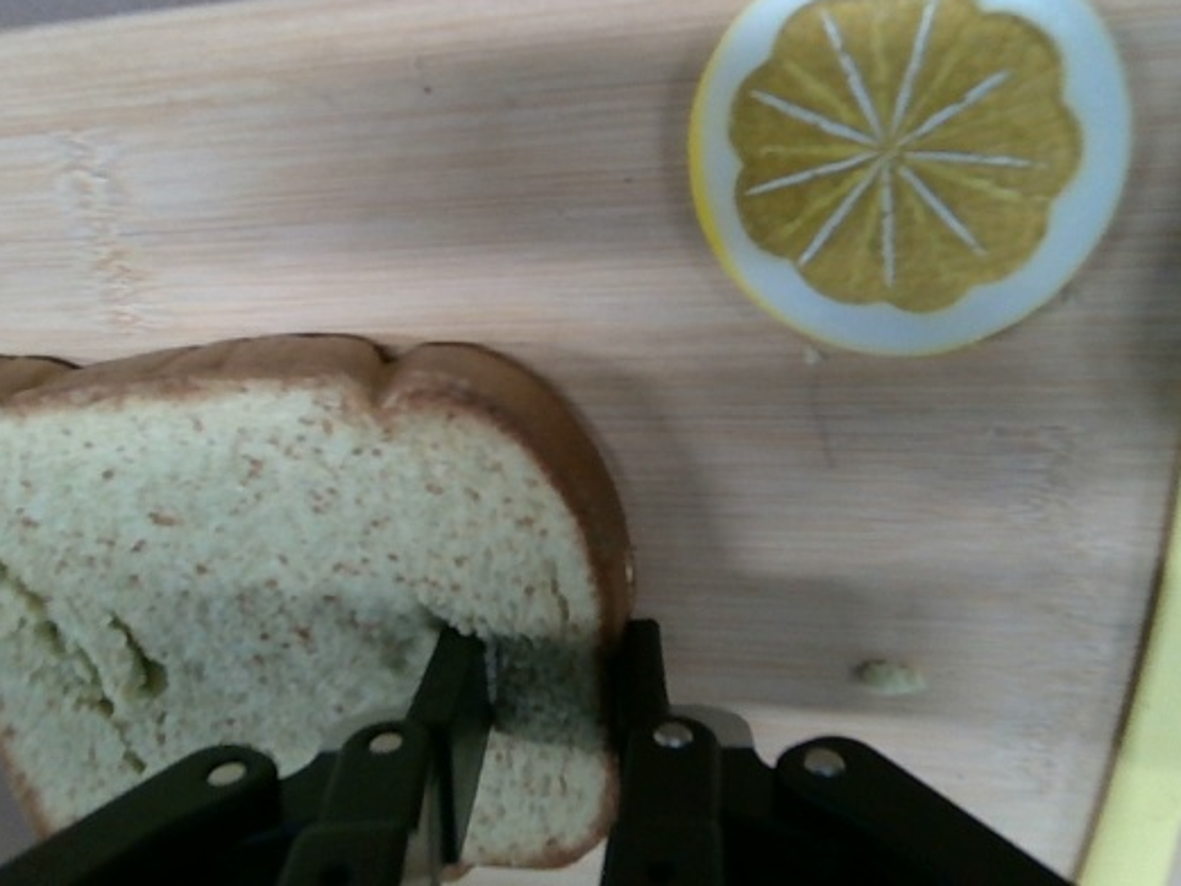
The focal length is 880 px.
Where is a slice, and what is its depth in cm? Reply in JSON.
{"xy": [910, 121], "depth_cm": 11.9}
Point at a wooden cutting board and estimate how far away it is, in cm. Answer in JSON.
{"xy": [420, 159], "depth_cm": 13.8}
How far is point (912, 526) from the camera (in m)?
0.144
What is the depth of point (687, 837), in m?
0.089
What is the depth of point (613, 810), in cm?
15.8
